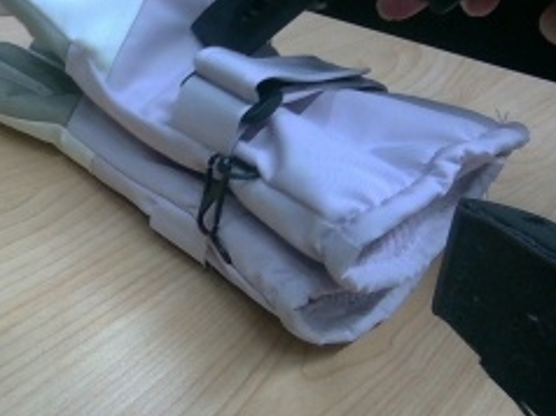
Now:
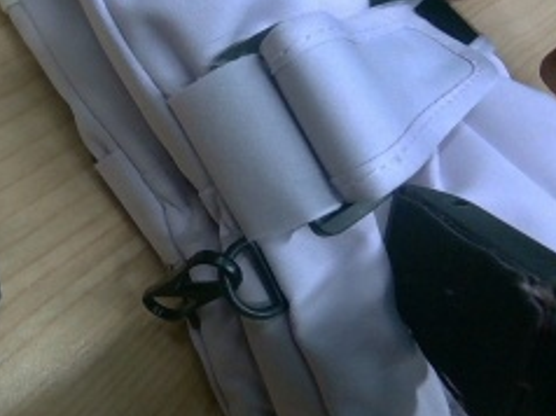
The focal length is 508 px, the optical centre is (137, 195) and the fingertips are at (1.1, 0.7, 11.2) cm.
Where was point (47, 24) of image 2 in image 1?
[109, 153]
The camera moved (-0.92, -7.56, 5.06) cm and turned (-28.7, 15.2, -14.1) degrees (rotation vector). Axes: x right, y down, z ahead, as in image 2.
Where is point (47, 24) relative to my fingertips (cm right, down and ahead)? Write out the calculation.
Same point in image 1: (109, 153)
Lens distortion: small
With the camera's turn undone = (109, 153) rotated by (28.7, -15.2, 14.1) degrees = (-2, -178)
Shift in y = -178 - 24 = -202 px
Pixels from centre = -178 - 195 = -373 px
Depth = (focal length × move down - pixels from centre × move ahead) / shift = (508 × (-7.56) - (-373) × 5.06) / (-202) = (-3840.48 - (-1887.38)) / (-202) = -1953.1 / (-202) = 9.7 cm
Right of the camera = (x - centre x) × depth / focal length = (47 - 137) × 9.7 / 508 = -1.7 cm
Down from the camera = (y - centre y) × depth / focal length = (24 - 195) × 9.7 / 508 = -3.3 cm
Offset = (right, down, depth) - fingertips = (-1.7, -3.3, 9.7) - (1.1, 0.7, 11.2) = (-2.8, -4.0, -1.5) cm
Is that point where the fingertips would close? no
